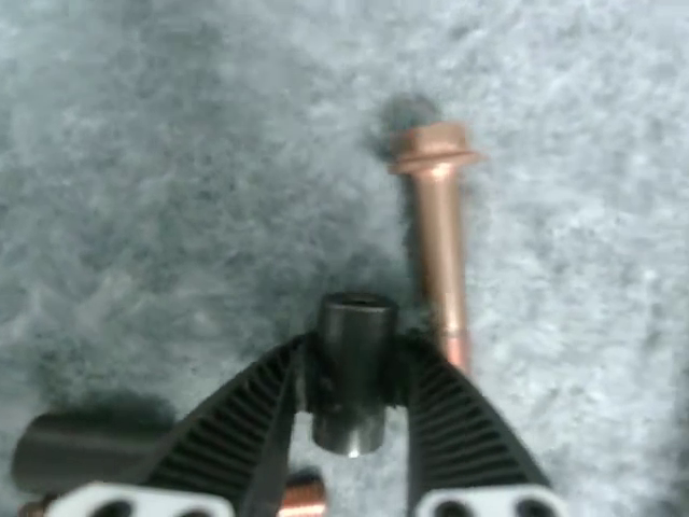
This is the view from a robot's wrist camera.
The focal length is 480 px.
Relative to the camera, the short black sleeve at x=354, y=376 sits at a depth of 10.4 cm.
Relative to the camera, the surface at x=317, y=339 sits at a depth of 11.2 cm.
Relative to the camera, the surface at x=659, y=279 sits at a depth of 11.6 cm.
